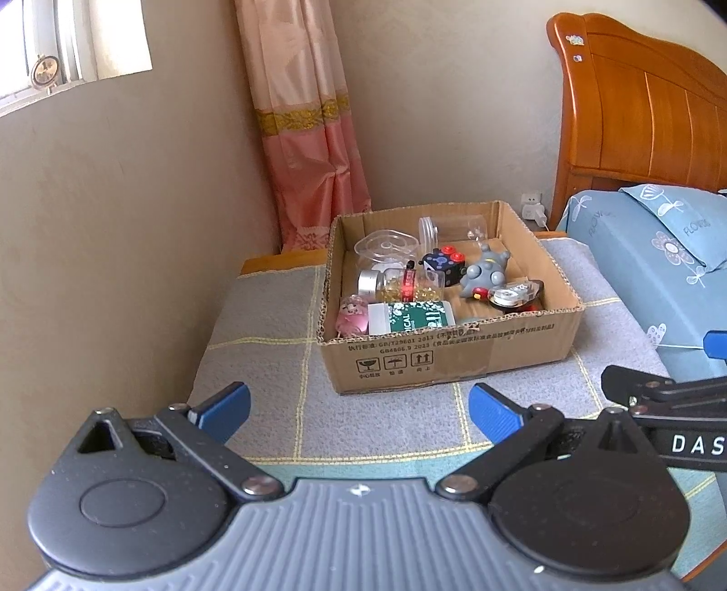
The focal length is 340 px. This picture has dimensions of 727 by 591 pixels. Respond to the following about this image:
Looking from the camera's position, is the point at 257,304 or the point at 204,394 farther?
the point at 257,304

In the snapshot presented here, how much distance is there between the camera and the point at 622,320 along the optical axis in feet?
1.13

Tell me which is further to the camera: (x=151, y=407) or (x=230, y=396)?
(x=151, y=407)

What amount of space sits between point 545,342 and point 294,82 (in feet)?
2.24

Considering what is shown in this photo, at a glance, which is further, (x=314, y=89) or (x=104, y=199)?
(x=314, y=89)

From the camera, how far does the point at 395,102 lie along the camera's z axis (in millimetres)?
933

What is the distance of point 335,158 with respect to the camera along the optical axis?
767mm

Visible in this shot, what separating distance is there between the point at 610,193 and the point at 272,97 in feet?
3.41

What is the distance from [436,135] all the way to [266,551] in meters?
1.16

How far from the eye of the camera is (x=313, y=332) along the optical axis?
0.40 meters

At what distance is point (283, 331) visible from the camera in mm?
406

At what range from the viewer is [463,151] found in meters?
1.03

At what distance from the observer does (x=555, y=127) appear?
92.6cm

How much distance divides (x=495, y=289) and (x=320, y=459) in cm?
24.7

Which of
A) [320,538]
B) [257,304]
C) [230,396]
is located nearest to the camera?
[320,538]

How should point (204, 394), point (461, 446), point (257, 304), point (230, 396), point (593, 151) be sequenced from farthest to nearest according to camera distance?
1. point (593, 151)
2. point (257, 304)
3. point (204, 394)
4. point (461, 446)
5. point (230, 396)

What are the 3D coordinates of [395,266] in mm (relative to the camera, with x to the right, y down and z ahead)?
(46, -49, 426)

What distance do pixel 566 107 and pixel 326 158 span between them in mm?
772

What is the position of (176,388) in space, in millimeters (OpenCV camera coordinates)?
(-251, 113, 404)

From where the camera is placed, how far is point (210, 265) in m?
0.53

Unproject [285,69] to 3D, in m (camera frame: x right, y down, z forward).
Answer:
(-0.158, -0.502, 0.583)

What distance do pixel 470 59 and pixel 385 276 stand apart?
0.93 metres

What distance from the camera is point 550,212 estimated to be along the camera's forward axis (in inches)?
44.83
